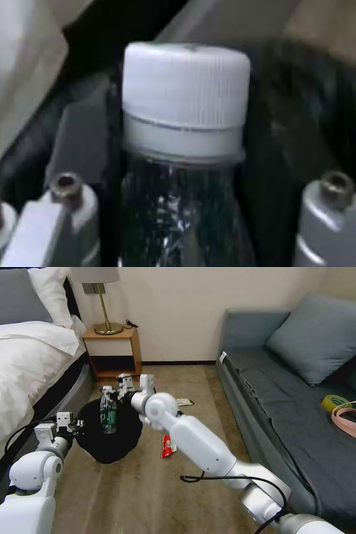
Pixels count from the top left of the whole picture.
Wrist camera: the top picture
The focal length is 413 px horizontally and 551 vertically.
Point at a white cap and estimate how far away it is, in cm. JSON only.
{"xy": [186, 91], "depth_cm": 11.0}
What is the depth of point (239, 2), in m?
0.80
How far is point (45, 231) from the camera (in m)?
0.07
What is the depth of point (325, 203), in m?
0.08
